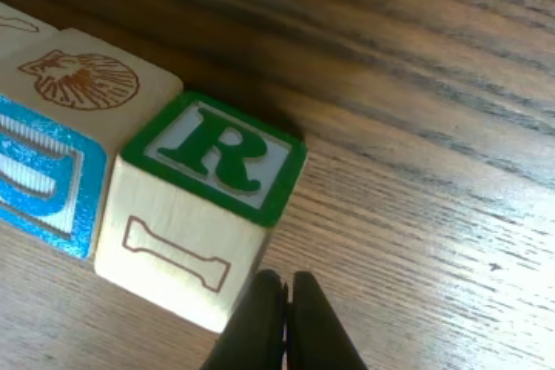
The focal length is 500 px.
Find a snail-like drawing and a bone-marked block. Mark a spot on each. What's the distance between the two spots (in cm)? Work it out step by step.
Snail-like drawing: pixel (87, 82), depth ≈ 9.5 cm
Bone-marked block: pixel (205, 173), depth ≈ 8.8 cm
Offset across the image ≈ 2.9 cm
Depth offset = 9.5 − 8.8 = 0.7 cm
Straight-line distance = √(offset across the image² + depth offset²) = √(2.9² + 0.7²) = 3.0 cm
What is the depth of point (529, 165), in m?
0.097
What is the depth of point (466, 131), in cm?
9.7
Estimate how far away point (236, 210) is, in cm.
8.3
